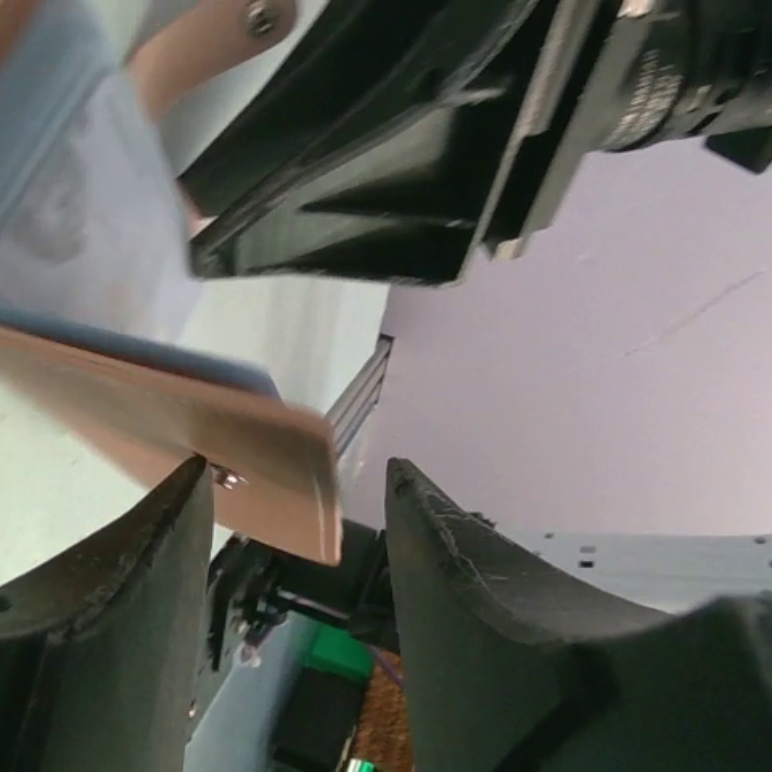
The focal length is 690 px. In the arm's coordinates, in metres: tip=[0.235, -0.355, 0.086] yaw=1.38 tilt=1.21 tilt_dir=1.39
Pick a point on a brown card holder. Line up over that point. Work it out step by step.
Brown card holder: at (156, 417)
Where the gripper would land: (120, 415)
Gap right in the image: about -0.010 m, after correcting for the viewing angle (in raw pixels, the point is right of the landing spot)
Gap up in the image: about 0.018 m
Image right, in the arm's axes = (cos(yaw), sin(yaw)) = (cos(1.38), sin(1.38)) = (0.190, 0.982)
Image up, in the arm's axes = (-sin(yaw), cos(yaw)) = (-0.982, 0.190)
Move = gap right * image right + gap up * image up = -0.010 * (0.190, 0.982) + 0.018 * (-0.982, 0.190) = (-0.020, -0.006) m
Goal = tip + move = (0.235, -0.355) + (-0.020, -0.006) = (0.215, -0.361) m
Distance to move = sqrt((-0.020)^2 + (-0.006)^2) = 0.021 m
Lined up already (within 0.02 m)? 0.021 >= 0.02, so no
